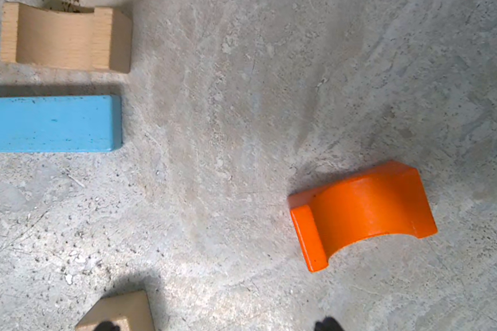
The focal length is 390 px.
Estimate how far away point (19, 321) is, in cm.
22.9
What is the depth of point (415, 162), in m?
0.20
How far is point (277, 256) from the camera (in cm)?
21.1
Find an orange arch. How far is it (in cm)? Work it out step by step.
Position in the image: (371, 204)
Opposite edges: (297, 233), (425, 193)
Apparent span = √((425 − 297)² + (233 − 193)²) = 134 px
True span ≈ 6.0 cm
Depth = focal length × true span ÷ apparent span = 390 × 6.0 ÷ 134 = 17.5 cm
